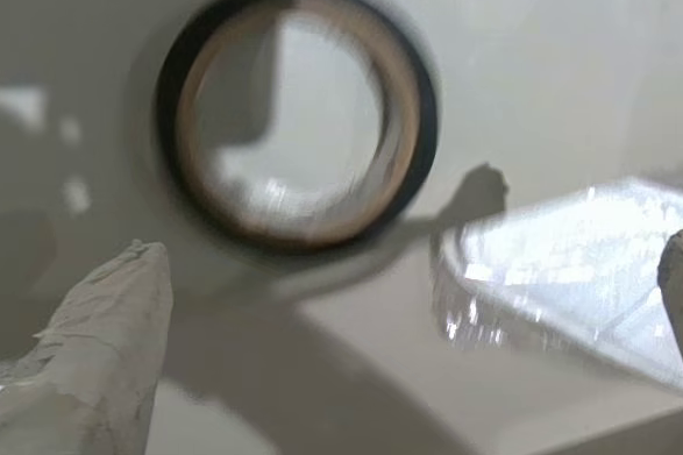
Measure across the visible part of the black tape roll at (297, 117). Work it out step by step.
Physical size ≈ 13.0 cm
Endpoints: (155, 117), (436, 117)
Size in pixels = 436 - 155 = 281 px
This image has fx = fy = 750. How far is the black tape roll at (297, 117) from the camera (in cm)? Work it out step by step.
Depth = focal length · physical size / size in pixels = 750 · 13.0 / 281 = 34.7 cm
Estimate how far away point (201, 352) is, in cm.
41.0
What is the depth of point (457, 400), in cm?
44.8
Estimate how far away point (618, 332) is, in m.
0.408
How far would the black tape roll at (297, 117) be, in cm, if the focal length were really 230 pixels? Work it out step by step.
Depth = focal length · physical size / size in pixels = 230 · 13.0 / 281 = 10.6 cm
